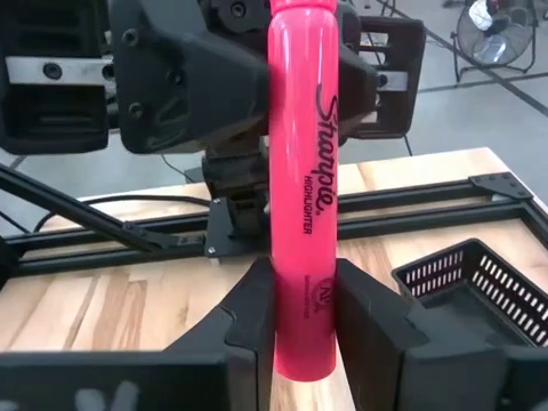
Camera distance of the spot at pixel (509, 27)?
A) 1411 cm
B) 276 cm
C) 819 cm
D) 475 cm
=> B
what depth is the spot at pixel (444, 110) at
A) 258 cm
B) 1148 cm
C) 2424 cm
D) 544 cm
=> A
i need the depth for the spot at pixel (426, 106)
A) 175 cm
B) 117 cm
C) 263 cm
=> C
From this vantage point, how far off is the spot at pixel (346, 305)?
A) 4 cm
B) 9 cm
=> B
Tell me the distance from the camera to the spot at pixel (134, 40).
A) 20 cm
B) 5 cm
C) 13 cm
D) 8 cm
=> C
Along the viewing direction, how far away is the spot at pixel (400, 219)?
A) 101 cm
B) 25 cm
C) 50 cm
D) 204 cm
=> C
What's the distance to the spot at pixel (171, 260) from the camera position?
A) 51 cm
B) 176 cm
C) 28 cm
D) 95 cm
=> A
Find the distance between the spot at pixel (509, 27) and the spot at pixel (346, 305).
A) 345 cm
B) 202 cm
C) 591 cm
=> A
